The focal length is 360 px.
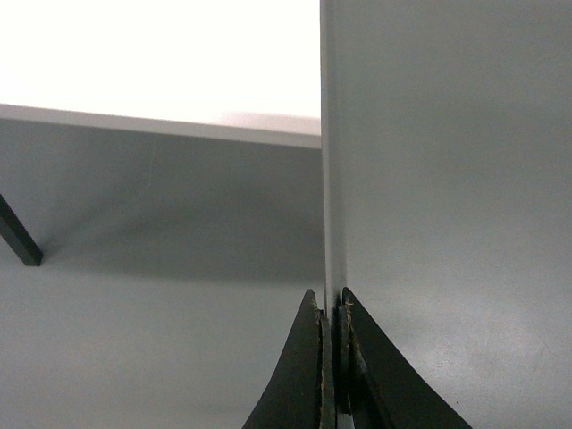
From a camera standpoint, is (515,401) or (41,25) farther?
(41,25)

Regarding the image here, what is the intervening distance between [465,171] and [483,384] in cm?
7.0

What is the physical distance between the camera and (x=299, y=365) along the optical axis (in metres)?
0.070

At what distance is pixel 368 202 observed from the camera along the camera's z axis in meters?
0.125

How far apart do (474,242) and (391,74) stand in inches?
2.79

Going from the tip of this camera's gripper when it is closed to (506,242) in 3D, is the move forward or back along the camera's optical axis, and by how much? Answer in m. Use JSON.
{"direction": "forward", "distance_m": 0.023}

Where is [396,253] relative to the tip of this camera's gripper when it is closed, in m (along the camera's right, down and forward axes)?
(0.024, -0.012, 0.015)

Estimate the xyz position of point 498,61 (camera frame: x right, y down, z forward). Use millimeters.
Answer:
(83, -65, 146)

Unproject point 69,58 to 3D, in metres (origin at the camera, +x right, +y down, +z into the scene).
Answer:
(-0.195, -0.140, 0.308)

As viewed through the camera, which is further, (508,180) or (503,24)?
(503,24)

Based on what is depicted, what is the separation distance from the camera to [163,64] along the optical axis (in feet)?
1.038

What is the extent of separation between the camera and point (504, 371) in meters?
0.106

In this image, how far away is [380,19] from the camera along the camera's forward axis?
15.3 cm

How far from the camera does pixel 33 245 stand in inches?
35.63

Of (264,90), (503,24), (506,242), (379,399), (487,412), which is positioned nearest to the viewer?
(379,399)

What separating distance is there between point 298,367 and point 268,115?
267mm

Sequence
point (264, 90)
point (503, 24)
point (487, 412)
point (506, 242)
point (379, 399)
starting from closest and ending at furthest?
point (379, 399) < point (487, 412) < point (506, 242) < point (503, 24) < point (264, 90)

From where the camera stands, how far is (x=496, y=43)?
15.1cm

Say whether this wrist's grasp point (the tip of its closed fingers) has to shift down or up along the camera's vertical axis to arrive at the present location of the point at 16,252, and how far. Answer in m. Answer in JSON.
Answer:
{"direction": "down", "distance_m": 0.056}

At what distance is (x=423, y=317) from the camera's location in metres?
0.108

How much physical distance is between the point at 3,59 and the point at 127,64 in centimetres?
9.8

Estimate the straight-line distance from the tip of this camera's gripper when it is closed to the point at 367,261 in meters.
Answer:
0.023

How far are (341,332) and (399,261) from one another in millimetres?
38

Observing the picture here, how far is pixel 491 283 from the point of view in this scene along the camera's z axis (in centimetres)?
11.6

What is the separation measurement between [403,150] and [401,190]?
0.015m

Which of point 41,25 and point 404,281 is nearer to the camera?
point 404,281

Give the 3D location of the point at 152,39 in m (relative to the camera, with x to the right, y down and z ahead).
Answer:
(-0.130, -0.165, 0.326)
